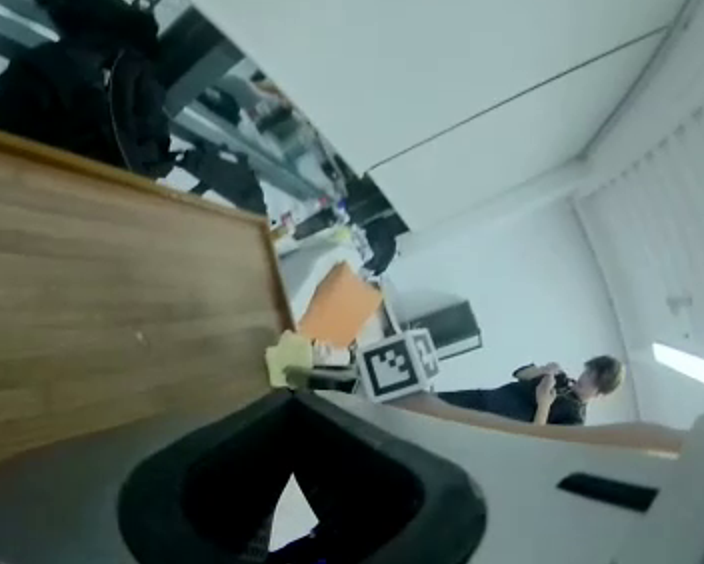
The nearer to the camera, of the point at <25, 75> and the point at <169, 61>, is the point at <25, 75>.
The nearer to the camera, of the point at <485, 343> and the point at <199, 1>, is the point at <199, 1>.
The nearer to the camera, of the point at <189, 353> and the point at <469, 59>, is the point at <189, 353>.
From the lens, the point at <153, 109> is about 505 mm away.
